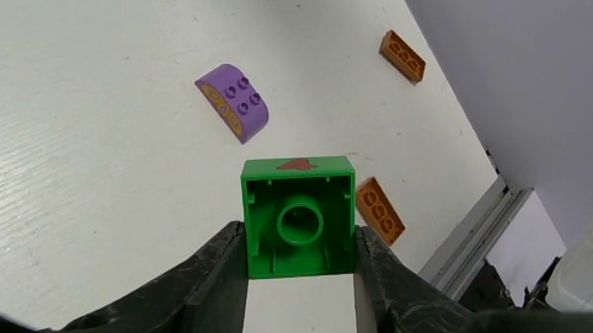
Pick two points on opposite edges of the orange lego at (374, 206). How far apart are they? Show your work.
Physical span ≈ 6.5 cm
Opposite edges: (361, 184), (395, 240)
Apparent span = sqrt((395 - 361)^2 + (240 - 184)^2) = 66 px
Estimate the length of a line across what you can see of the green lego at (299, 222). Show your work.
Physical span ≈ 3.6 cm
Opposite edges: (297, 159), (302, 276)
Apparent span = sqrt((302 - 297)^2 + (276 - 159)^2) = 117 px
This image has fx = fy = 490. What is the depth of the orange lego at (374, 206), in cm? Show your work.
Distance = focal length * physical span / apparent span = 490 * 6.5 / 66 = 48.3 cm
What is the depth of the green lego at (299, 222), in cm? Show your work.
Distance = focal length * physical span / apparent span = 490 * 3.6 / 117 = 15.1 cm
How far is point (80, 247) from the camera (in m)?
0.304
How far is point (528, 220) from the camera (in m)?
0.670
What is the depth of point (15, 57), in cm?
30.9
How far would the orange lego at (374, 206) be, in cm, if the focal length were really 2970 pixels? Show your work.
Distance = focal length * physical span / apparent span = 2970 * 6.5 / 66 = 292.5 cm
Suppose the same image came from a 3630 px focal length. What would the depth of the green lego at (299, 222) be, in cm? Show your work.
Distance = focal length * physical span / apparent span = 3630 * 3.6 / 117 = 111.7 cm
